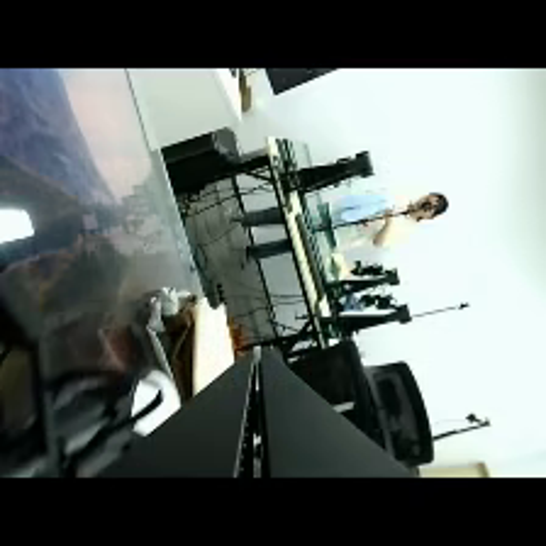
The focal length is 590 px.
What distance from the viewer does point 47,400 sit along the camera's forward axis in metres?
0.668

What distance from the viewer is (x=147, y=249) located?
103.6 cm

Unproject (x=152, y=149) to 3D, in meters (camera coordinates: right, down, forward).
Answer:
(-0.205, -0.267, 1.176)

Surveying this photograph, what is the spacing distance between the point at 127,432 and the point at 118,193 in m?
0.393

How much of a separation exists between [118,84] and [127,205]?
25.8 cm

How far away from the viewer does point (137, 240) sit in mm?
1008

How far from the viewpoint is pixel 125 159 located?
1.039 metres

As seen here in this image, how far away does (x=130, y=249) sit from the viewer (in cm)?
97.1

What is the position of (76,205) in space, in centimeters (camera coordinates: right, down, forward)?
(-25.3, -10.9, 83.3)

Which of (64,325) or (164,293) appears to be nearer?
(64,325)

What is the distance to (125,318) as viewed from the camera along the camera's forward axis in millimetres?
897

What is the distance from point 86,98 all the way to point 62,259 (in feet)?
1.071

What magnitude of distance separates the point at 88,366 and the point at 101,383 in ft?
0.115

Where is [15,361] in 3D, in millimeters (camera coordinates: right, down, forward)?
(-256, 86, 629)

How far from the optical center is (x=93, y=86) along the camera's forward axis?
98.8 cm

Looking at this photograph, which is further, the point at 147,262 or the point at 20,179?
the point at 147,262

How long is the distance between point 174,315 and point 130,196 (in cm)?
22.6

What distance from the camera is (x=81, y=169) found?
0.874 m

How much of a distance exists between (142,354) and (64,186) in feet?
0.942

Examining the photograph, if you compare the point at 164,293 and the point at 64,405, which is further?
the point at 164,293

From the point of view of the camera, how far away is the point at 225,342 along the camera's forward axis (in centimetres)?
104.9
